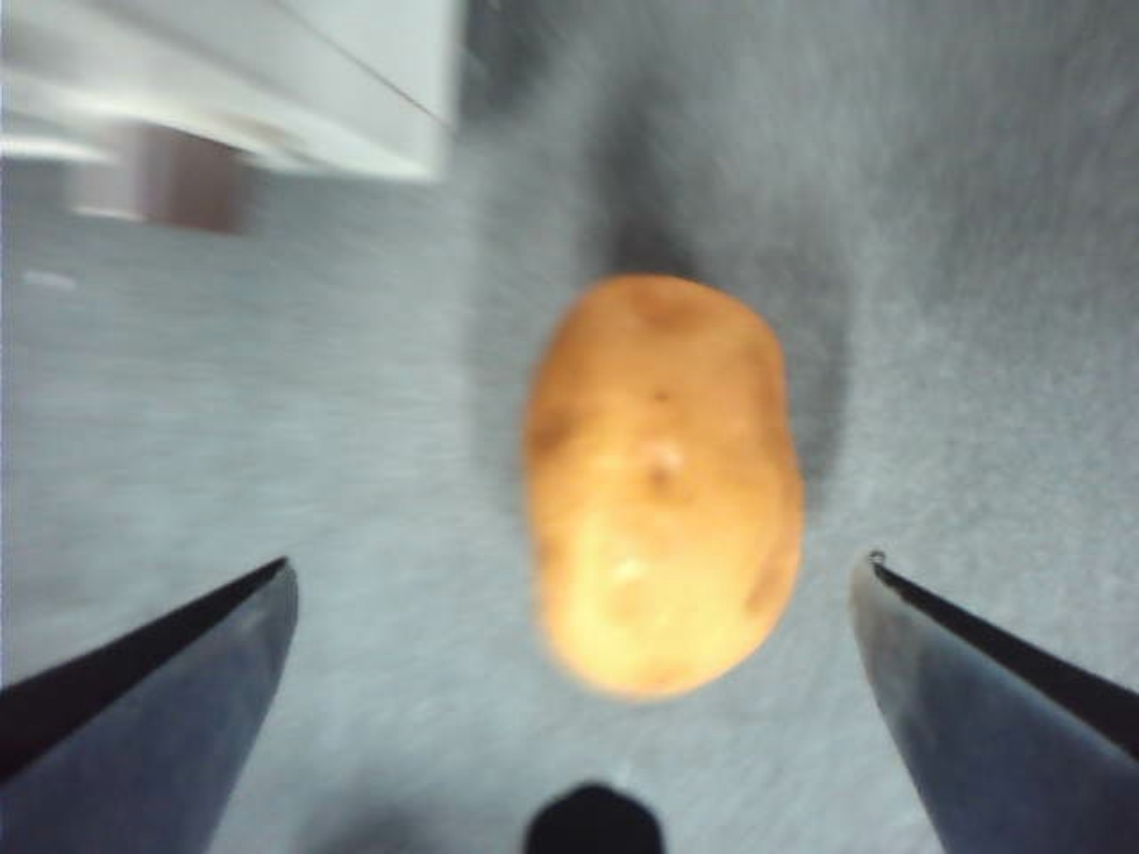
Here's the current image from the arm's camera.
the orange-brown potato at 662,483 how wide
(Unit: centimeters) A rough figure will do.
6 centimetres
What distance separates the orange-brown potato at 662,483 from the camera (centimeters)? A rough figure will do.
15 centimetres
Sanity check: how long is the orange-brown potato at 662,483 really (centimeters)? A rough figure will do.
9 centimetres
